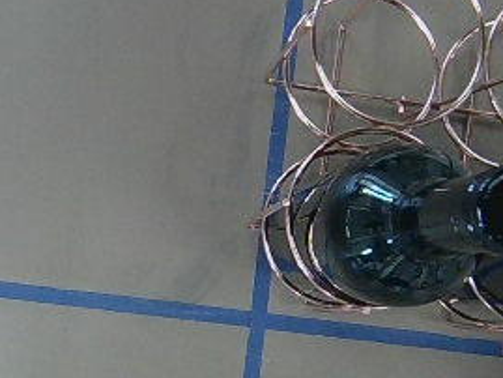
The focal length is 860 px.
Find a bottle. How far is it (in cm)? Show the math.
Pixel: (402, 221)
Edges: (412, 303), (446, 155)
Span in pixels = √((446 - 412)² + (303 - 155)²) = 152 px
Real span ≈ 6.4 cm
Distance from the camera = focal length × real span / span in pixels = 860 × 6.4 / 152 = 36.2 cm
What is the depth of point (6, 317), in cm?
51.6
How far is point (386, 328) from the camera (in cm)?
52.8
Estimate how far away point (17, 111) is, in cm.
51.7
